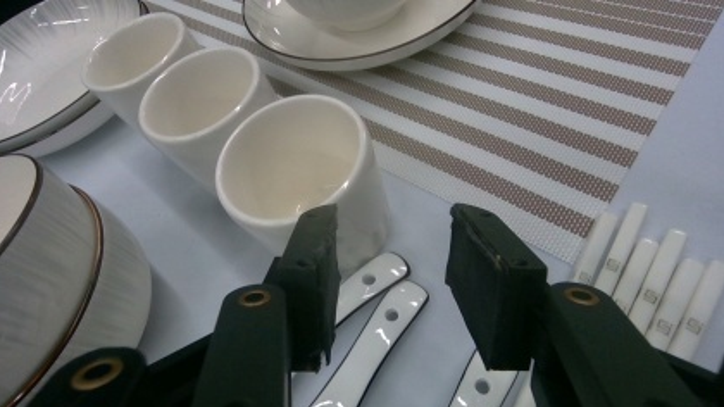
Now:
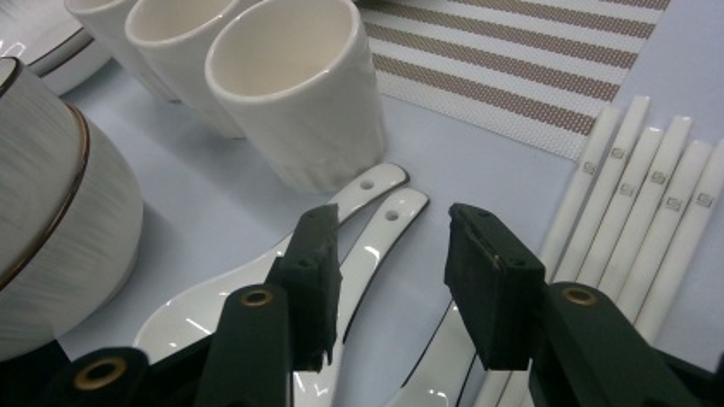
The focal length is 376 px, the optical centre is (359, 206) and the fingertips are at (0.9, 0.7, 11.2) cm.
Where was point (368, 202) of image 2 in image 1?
[369, 299]
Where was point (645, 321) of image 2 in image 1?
out of view
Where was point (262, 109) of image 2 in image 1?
[265, 231]
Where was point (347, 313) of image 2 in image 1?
out of view
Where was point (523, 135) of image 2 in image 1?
[522, 231]
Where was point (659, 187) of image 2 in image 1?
[650, 306]
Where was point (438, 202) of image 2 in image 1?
[437, 299]
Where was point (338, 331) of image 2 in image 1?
out of view
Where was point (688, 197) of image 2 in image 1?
[678, 320]
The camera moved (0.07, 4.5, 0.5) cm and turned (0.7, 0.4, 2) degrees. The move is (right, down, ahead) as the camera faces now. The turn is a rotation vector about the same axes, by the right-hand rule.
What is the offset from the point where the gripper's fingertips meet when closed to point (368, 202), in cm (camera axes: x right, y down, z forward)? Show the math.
Match in image 1: (369, 299)
Lens distortion: small
Corrected for the turn = (369, 299) rotated by (-0.7, -0.4, -2) degrees = (370, 304)
Shift in y = 304 - 202 = 102 px
Pixels from centre = 304 - 206 = 98 px
Depth = (focal length · move down - pixels from centre · move ahead) / shift = (376 · 4.5 - 98 · 0.5) / 102 = (1692 - 49) / 102 = 1643 / 102 = 16.1 cm
Right of the camera = (x - centre x) · depth / focal length = (368 - 359) · 16.1 / 376 = 0.4 cm
Down from the camera = (y - centre y) · depth / focal length = (202 - 206) · 16.1 / 376 = -0.2 cm
Offset = (right, down, depth) - fingertips = (0.4, -0.2, 16.1) - (0.9, 0.7, 11.2) = (-0.5, -0.9, 4.9) cm
Would closing now pinch that exact spot? no
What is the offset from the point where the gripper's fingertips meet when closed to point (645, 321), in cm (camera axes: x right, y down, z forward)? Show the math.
Match in image 1: out of view, so can't triangulate
Depth by eye ≈ 12.8 cm
Right of the camera = (x - centre x) · depth / focal length = (645 - 359) · 12.8 / 376 = 9.7 cm
Down from the camera = (y - centre y) · depth / focal length = (321 - 206) · 12.8 / 376 = 3.9 cm
Offset = (right, down, depth) - fingertips = (9.7, 3.9, 12.8) - (0.9, 0.7, 11.2) = (8.8, 3.2, 1.6) cm
Would closing now pinch that exact spot? no
